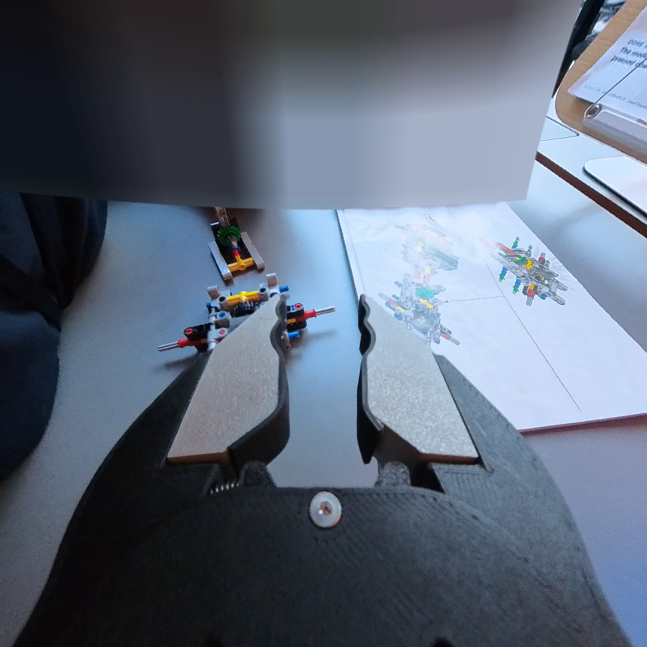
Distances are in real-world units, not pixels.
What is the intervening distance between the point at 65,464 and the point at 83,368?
69 millimetres

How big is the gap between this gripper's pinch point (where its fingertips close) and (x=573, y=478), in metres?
0.178

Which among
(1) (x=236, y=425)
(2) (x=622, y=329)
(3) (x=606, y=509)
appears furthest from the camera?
(2) (x=622, y=329)

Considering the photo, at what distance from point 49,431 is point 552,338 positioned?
1.189ft

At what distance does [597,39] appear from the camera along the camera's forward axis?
28.7cm

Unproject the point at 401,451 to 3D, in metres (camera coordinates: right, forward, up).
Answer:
(0.019, 0.065, -0.031)

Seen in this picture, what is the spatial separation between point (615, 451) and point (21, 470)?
362 mm

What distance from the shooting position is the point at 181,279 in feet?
0.848

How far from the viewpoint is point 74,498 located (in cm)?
15.7

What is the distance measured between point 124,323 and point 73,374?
1.99 inches

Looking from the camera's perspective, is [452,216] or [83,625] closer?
[83,625]

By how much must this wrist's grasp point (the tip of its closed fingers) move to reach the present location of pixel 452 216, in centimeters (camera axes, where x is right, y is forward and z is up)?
(14.2, 14.4, 10.3)

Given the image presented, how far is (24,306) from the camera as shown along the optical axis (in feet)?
0.637

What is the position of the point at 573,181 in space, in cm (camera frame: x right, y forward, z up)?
(31.8, 34.6, 18.1)

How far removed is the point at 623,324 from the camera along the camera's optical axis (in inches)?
8.43

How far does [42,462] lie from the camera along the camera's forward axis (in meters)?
0.169

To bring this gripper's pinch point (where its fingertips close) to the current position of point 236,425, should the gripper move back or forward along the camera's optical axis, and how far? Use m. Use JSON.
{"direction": "back", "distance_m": 0.084}

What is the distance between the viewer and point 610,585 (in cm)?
13.1

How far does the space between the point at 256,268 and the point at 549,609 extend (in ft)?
0.863

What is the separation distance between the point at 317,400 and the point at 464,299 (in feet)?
0.498

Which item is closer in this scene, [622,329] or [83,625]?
[83,625]

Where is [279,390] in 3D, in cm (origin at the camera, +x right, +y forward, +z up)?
(-1.3, 7.9, -2.0)

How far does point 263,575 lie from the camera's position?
0.042m

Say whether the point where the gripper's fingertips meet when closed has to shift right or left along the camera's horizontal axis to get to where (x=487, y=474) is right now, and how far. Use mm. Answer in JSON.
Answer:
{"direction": "right", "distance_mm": 36}

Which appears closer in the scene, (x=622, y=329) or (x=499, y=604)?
(x=499, y=604)

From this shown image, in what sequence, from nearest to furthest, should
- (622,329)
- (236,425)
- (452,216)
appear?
1. (236,425)
2. (622,329)
3. (452,216)

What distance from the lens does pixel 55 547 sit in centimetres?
14.5
